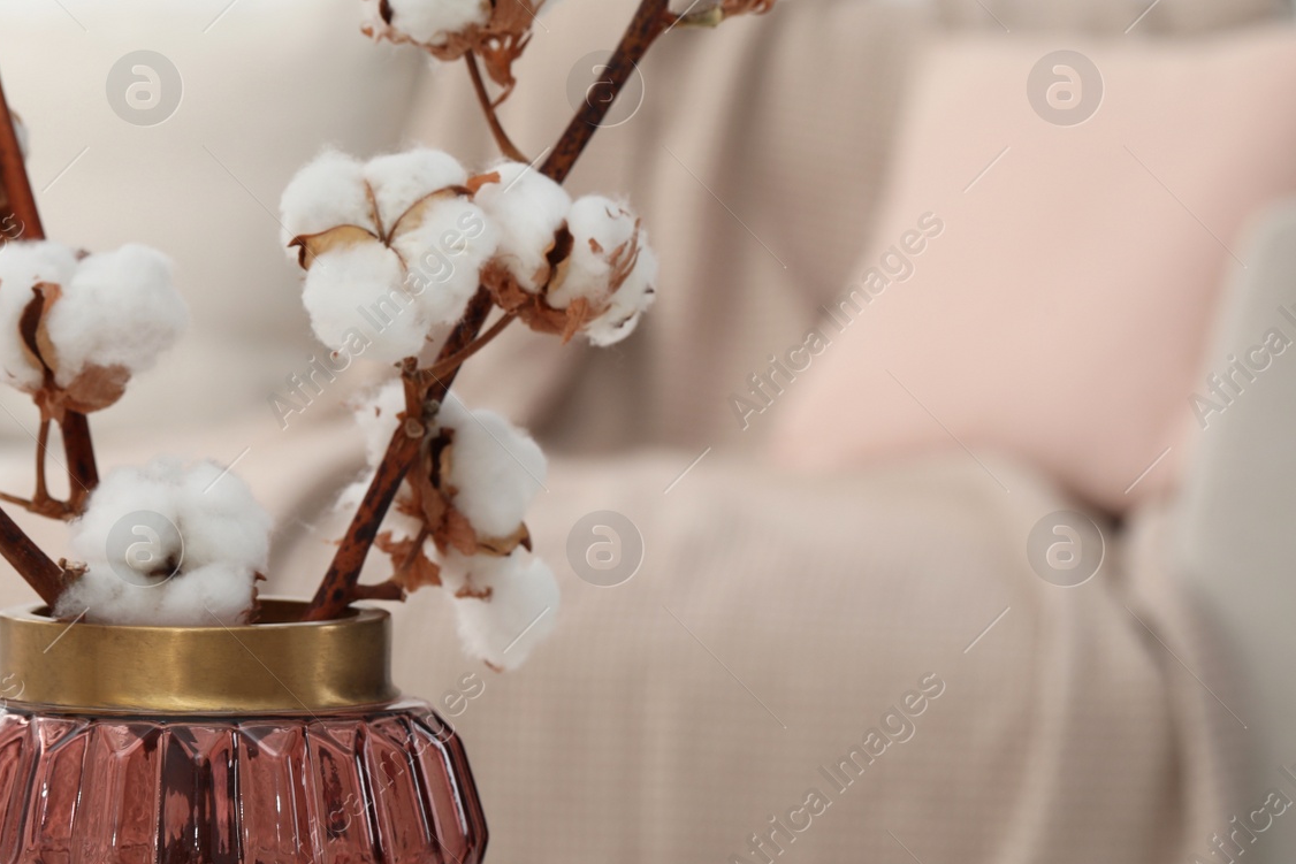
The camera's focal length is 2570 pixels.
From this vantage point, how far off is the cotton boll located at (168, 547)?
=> 56.0 centimetres
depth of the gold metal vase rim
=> 55.4 centimetres
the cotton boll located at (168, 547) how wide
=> 4.8 centimetres
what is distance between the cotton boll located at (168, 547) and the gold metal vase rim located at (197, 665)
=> 2.6 centimetres
